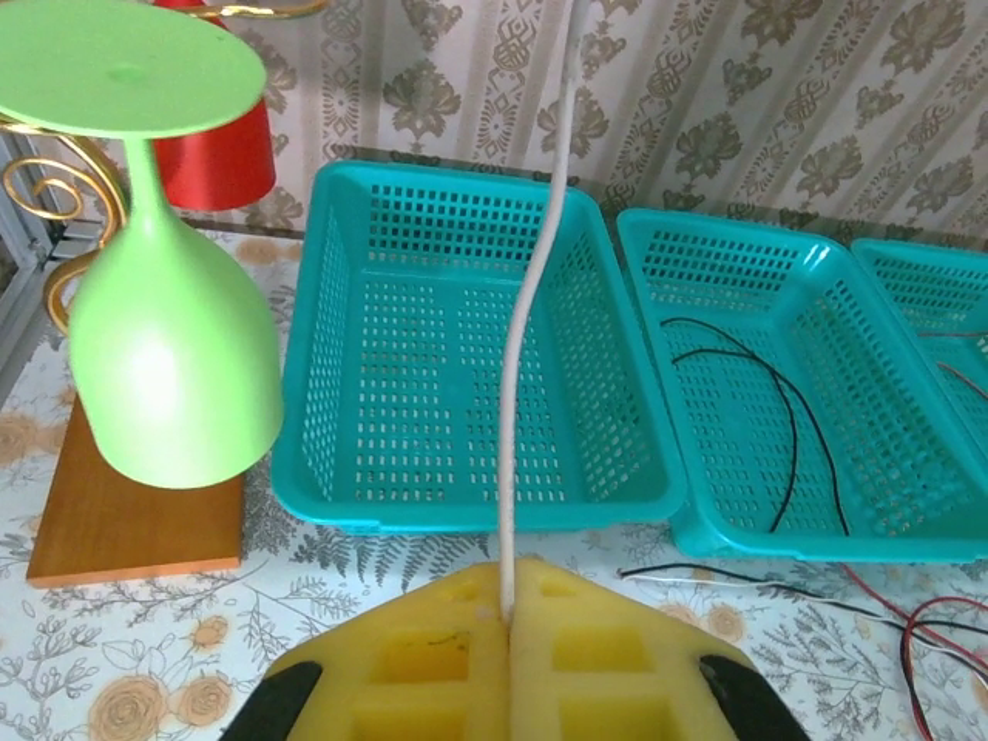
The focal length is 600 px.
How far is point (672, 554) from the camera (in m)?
0.48
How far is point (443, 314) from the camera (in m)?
0.59
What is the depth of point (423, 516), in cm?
34.3
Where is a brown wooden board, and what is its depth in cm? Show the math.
Pixel: (125, 533)
Endpoints: (50, 491), (242, 544)
Span in the image = √((242 - 50)² + (544 - 491)²) = 199 px
Physical span ≈ 13.1 cm
Distance from the camera = focal length × physical span / span in the image = 600 × 13.1 / 199 = 39.5 cm
